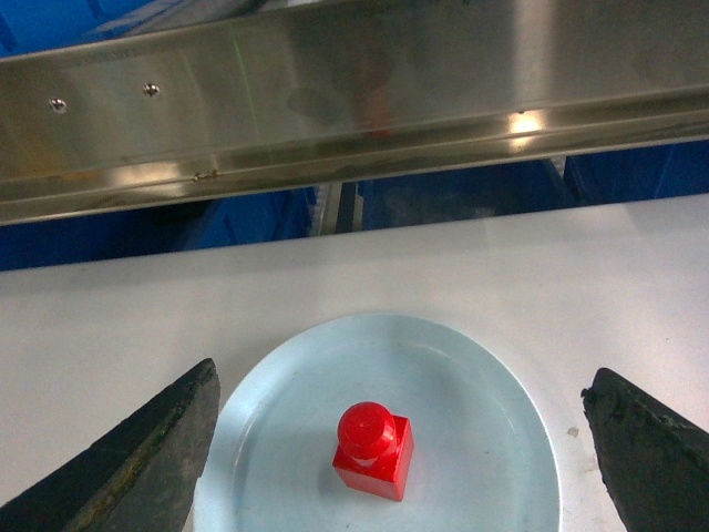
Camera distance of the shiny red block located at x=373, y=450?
I'd estimate 188 millimeters.

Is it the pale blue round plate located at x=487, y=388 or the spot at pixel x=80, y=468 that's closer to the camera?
The spot at pixel x=80, y=468 is closer.

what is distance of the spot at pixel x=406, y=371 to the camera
I'd say 268 millimeters.

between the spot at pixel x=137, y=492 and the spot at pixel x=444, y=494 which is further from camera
The more distant is the spot at pixel x=444, y=494.

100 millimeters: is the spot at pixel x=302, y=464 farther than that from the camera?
Yes.

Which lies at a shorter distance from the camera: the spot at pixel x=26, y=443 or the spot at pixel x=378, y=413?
I'd say the spot at pixel x=378, y=413.

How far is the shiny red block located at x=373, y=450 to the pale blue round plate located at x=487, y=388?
91 millimeters

